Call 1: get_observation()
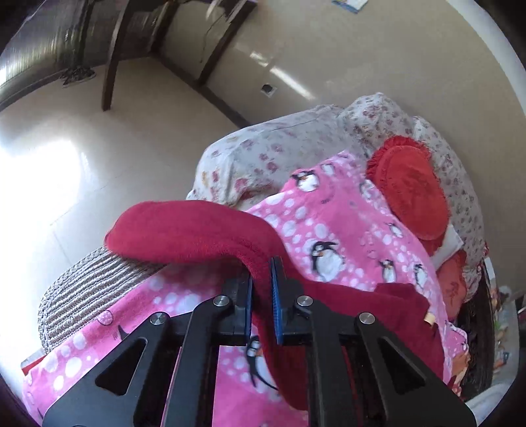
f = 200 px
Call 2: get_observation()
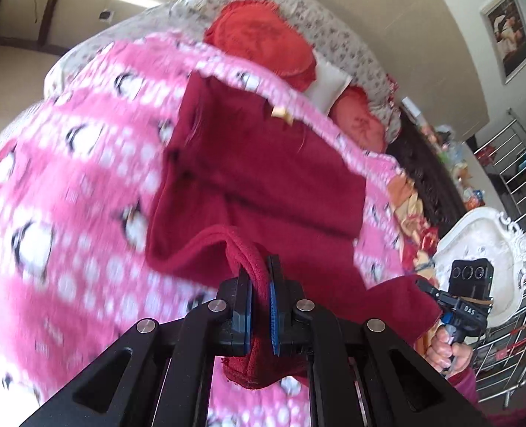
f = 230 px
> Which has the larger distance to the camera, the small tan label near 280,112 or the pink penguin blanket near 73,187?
the small tan label
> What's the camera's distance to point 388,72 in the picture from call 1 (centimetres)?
71.4 cm
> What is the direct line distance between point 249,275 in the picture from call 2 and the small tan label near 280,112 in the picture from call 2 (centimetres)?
37.5 cm
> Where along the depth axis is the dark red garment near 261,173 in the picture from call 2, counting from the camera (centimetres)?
33.4 cm
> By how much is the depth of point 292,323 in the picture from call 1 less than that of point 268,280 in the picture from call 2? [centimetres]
2.9 cm
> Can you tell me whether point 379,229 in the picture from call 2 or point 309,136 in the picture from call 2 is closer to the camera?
point 309,136 in the picture from call 2
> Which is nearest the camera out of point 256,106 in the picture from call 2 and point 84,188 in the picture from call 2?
point 84,188 in the picture from call 2
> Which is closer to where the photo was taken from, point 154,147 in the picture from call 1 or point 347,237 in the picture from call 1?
point 347,237 in the picture from call 1
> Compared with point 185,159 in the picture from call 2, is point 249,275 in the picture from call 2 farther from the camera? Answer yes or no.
no
